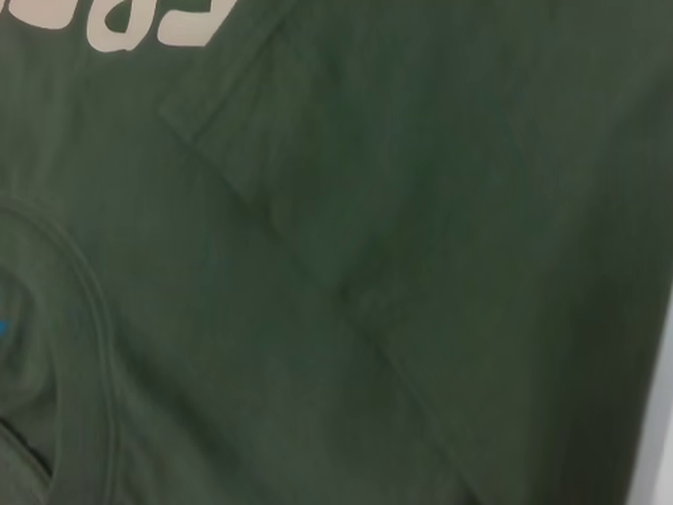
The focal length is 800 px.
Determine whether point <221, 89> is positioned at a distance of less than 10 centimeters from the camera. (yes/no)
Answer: No.
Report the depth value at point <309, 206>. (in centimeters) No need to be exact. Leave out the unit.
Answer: 25
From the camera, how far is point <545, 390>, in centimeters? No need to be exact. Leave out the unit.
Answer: 21
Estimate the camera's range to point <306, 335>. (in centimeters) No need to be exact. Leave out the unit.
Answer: 24
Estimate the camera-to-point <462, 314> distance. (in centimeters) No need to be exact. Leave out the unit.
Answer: 22
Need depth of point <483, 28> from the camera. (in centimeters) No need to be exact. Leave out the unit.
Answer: 23
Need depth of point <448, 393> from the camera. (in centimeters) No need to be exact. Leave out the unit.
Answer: 22
